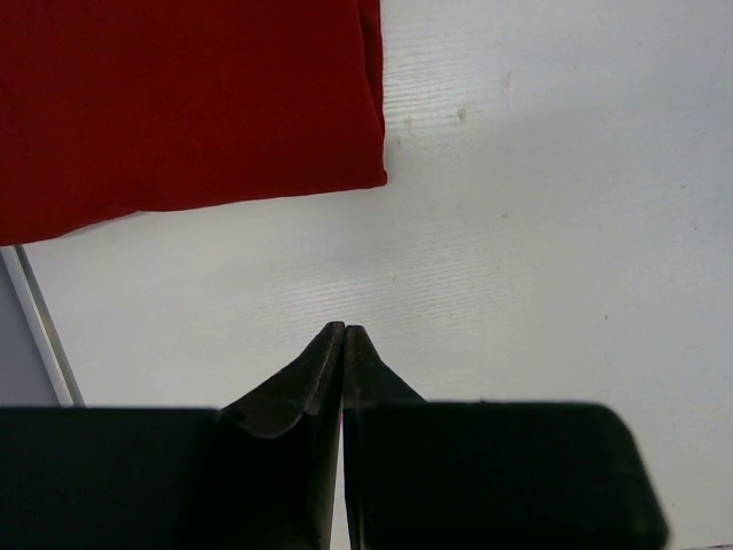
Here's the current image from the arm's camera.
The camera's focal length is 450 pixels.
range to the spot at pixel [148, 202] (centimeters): 23.2
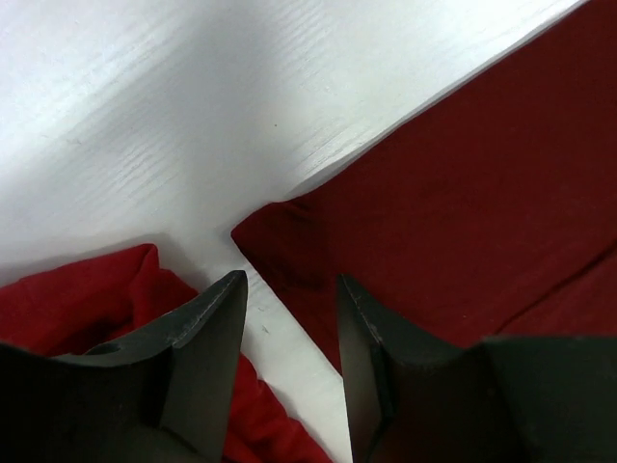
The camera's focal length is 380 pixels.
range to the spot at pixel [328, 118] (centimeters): 13.7
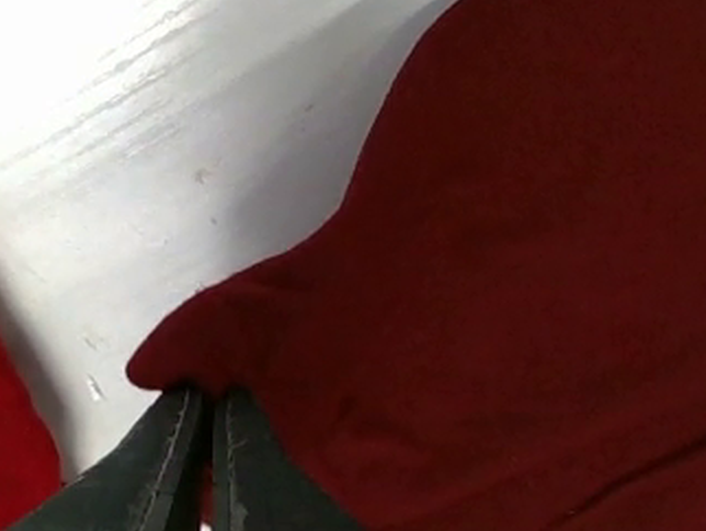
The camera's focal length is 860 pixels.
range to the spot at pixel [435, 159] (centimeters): 18.4
